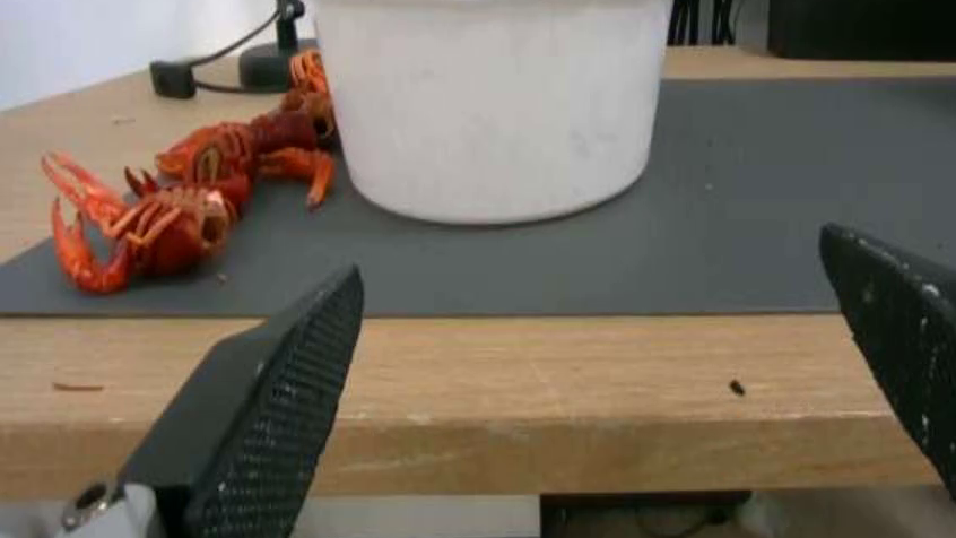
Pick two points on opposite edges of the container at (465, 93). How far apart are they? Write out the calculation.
True size ≈ 17.0 cm
Opposite edges: (333, 95), (658, 91)
Size in the image = √((658 - 333)² + (95 - 91)²) = 325 px
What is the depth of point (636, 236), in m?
0.27
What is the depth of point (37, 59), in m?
0.80
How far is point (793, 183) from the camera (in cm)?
32.0
